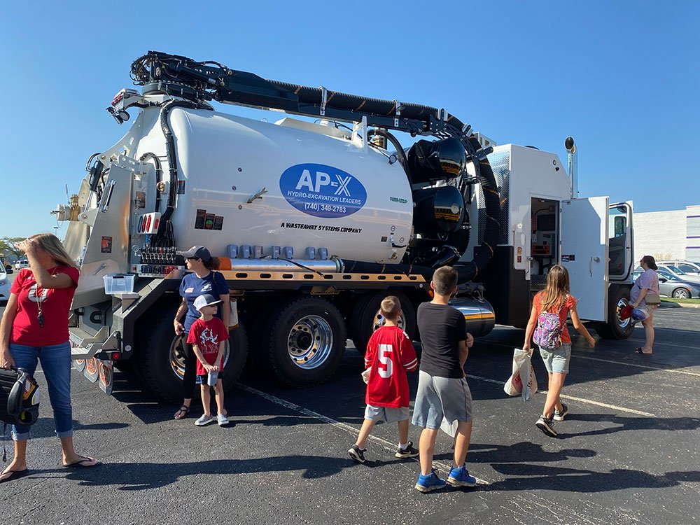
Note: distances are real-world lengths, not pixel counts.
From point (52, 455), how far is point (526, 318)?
7.13 metres

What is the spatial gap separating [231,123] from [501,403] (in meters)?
4.42

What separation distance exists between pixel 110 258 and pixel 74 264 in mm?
1879

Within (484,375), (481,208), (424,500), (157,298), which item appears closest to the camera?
(424,500)

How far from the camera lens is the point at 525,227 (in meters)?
8.86

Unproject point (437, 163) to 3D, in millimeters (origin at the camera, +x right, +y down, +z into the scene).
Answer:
(1378, -1566, 8227)

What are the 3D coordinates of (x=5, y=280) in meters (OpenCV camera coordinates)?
(-10.42, 0.54, 15.72)

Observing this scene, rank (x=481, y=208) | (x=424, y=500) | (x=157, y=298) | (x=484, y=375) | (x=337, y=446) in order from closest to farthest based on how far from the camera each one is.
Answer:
(x=424, y=500)
(x=337, y=446)
(x=157, y=298)
(x=484, y=375)
(x=481, y=208)

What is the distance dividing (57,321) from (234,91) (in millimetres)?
4263

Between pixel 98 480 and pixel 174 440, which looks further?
pixel 174 440

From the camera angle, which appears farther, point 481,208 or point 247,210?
point 481,208

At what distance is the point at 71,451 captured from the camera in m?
3.78

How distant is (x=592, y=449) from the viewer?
165 inches

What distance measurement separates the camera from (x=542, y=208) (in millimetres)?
10109

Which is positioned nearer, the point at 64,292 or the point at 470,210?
the point at 64,292

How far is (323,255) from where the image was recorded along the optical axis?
262 inches

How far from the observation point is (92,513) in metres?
3.13

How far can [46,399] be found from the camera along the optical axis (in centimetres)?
567

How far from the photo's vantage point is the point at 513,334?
11055mm

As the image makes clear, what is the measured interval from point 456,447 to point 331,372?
303 cm

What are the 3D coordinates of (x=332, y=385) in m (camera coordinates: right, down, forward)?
(-0.21, 1.50, 6.36)

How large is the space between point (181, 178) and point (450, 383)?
370 cm

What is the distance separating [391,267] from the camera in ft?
23.5
